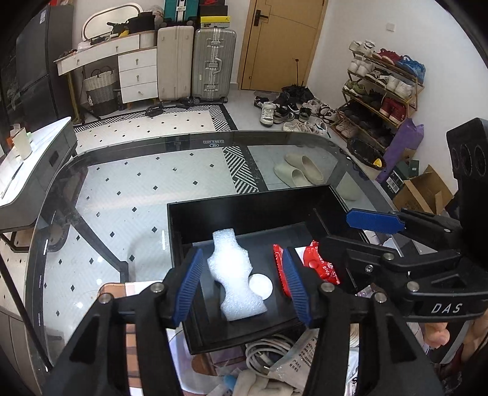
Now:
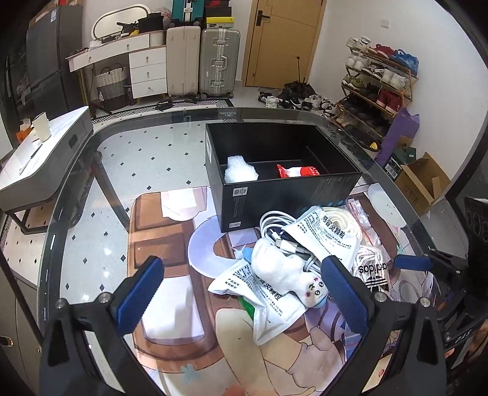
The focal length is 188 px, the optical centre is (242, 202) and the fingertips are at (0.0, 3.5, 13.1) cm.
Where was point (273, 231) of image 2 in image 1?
[262, 353]
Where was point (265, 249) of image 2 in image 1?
[249, 388]
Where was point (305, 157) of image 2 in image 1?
[309, 220]
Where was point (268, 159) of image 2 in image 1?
[266, 227]
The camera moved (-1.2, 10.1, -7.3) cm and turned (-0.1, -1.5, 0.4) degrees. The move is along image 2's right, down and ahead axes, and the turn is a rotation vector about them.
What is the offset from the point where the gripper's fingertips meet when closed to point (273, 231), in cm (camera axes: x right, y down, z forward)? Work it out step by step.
In image 1: (262, 353)
Lens distortion: too large to triangulate
Estimated depth ≈ 19.7 cm
Right of the camera = (x − centre x) × depth / focal length = (273 − 242) × 19.7 / 188 = 3.2 cm
Down from the camera = (y − centre y) × depth / focal length = (231 − 202) × 19.7 / 188 = 3.0 cm
Offset = (right, down, depth) − fingertips = (3.2, 3.0, 19.7) − (0.0, 3.5, 13.1) = (3.2, -0.5, 6.6) cm
Is that point where the fingertips would close? no
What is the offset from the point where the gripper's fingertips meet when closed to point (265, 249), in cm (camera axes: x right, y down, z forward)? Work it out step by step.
In image 1: (249, 388)
Lens distortion: too large to triangulate
Estimated depth ≈ 15.9 cm
Right of the camera = (x − centre x) × depth / focal length = (265 − 242) × 15.9 / 188 = 1.9 cm
Down from the camera = (y − centre y) × depth / focal length = (249 − 202) × 15.9 / 188 = 4.0 cm
Offset = (right, down, depth) − fingertips = (1.9, 4.0, 15.9) − (0.0, 3.5, 13.1) = (1.9, 0.5, 2.8) cm
Is that point where the fingertips would close? no
